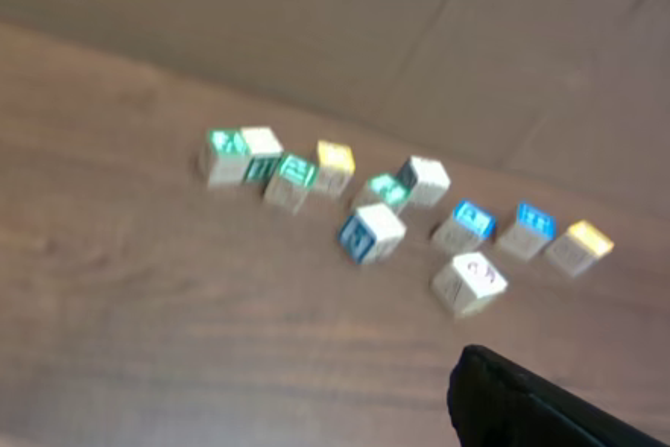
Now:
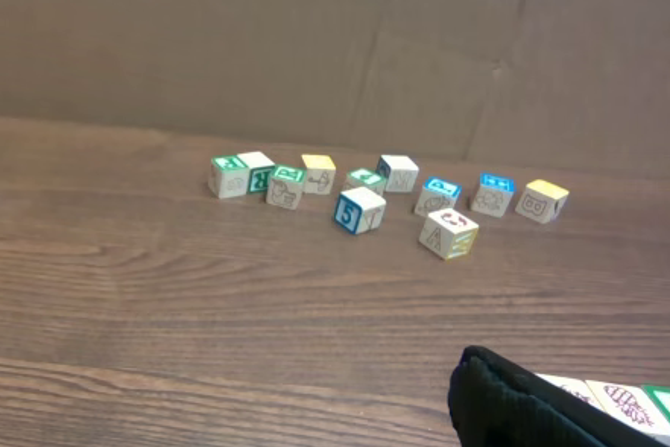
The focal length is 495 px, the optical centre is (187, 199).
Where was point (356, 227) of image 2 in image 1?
[363, 255]
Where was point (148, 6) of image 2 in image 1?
out of view
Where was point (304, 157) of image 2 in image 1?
[320, 147]
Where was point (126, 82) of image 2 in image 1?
[123, 0]
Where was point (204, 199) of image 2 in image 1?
[189, 183]
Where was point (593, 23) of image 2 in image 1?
out of view
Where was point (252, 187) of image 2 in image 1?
[251, 174]
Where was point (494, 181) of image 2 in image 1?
[533, 217]
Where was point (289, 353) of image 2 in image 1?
[252, 439]
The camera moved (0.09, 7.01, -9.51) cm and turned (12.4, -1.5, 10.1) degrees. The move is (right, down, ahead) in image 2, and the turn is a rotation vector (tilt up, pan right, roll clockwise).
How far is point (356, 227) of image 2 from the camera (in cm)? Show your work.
Same point in image 1: (363, 255)
Lens distortion: small
With the camera's turn undone = (363, 255) rotated by (-12.4, 1.5, -10.1) degrees = (403, 333)
Parallax in y = 333 - 227 = 106 px
Pixels from centre = 333 - 199 = 134 px
Depth = (focal length * move down - pixels from centre * move ahead) / parallax = (495 * 7.01 - 134 * (-9.51)) / 106 = (3469.95 - (-1274.34)) / 106 = 4744.29 / 106 = 44.8 cm
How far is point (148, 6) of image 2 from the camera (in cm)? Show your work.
Same point in image 1: out of view, so can't triangulate
Estimated depth ~ 57.1 cm
